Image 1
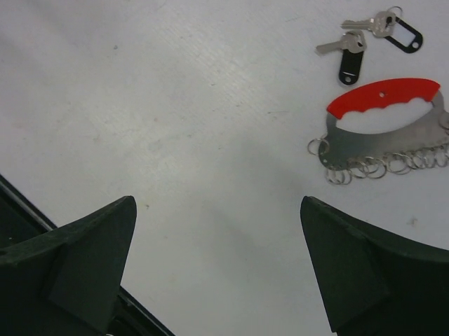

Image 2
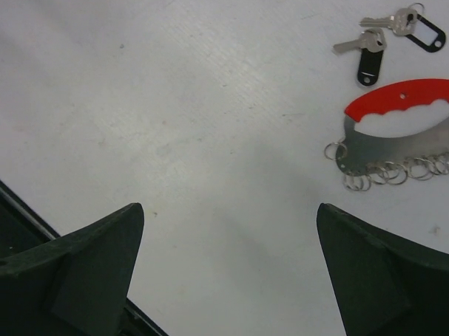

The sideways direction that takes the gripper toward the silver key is right.
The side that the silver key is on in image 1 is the right.
